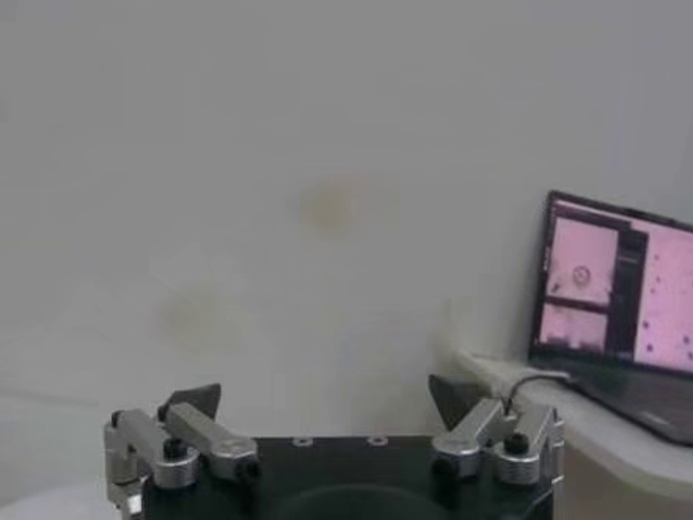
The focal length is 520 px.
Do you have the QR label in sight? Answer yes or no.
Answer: No.
